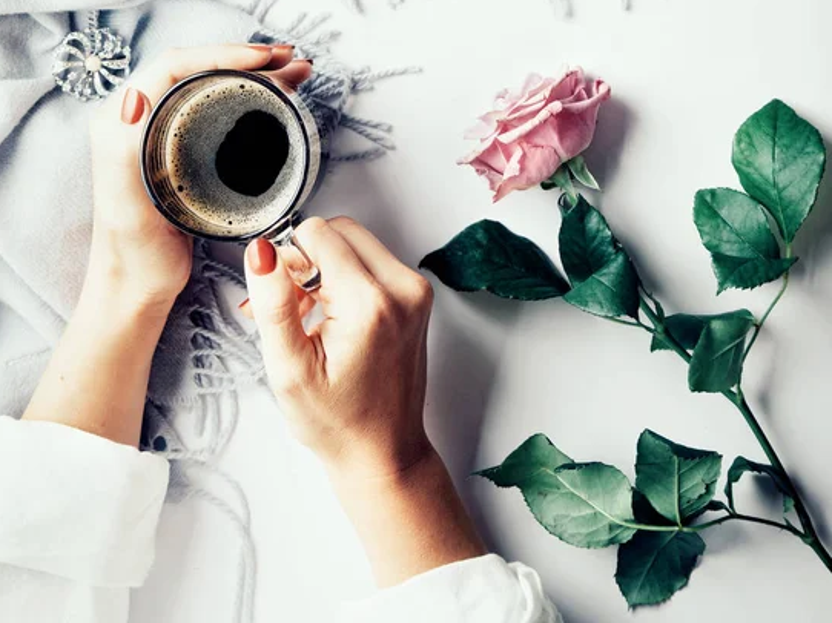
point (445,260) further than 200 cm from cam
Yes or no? No.
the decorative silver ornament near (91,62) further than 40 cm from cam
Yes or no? Yes.
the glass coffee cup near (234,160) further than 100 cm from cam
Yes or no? No.
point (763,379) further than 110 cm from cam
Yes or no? No.
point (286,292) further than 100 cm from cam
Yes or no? No.
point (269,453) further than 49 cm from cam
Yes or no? Yes.
